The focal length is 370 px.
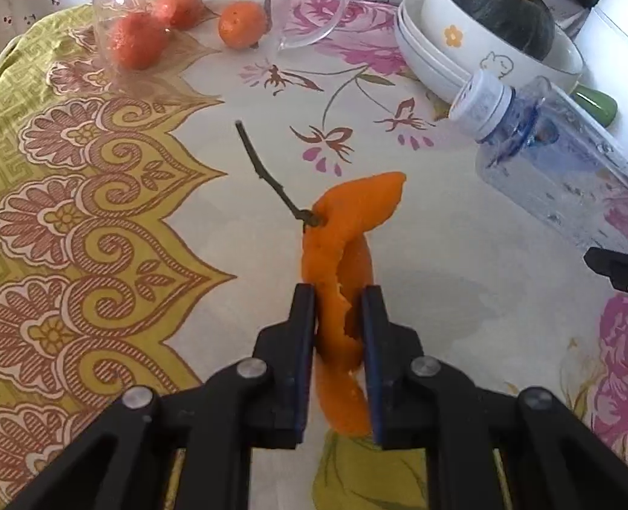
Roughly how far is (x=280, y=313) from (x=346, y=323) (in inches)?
2.26

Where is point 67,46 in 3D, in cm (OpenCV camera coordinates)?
(-19.4, -15.0, 20.5)

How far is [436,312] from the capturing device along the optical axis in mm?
176

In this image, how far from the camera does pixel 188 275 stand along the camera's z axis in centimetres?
15.9

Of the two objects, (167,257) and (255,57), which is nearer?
(167,257)

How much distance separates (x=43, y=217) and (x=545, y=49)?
13.63 inches

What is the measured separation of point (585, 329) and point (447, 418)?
189mm

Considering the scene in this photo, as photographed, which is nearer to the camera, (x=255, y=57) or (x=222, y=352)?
(x=222, y=352)

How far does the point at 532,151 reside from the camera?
0.142 metres

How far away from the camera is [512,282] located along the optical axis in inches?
7.61

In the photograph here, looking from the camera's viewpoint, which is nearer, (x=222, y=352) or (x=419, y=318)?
(x=222, y=352)

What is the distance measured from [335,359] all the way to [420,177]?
14.7cm

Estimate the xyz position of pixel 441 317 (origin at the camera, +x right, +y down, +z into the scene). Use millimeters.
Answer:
(62, 32, 175)

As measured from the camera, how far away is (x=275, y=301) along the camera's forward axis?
0.535 ft

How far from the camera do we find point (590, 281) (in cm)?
20.5

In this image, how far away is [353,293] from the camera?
116mm

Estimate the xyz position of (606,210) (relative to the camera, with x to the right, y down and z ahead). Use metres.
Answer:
(0.147, -0.017, 0.144)

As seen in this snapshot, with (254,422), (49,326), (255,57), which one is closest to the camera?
(254,422)

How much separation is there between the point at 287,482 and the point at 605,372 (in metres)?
0.198

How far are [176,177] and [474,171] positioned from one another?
189mm

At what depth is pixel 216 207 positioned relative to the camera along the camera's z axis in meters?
0.179

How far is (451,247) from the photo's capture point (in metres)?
0.197

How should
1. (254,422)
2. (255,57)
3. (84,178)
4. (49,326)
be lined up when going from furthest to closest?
1. (255,57)
2. (84,178)
3. (49,326)
4. (254,422)
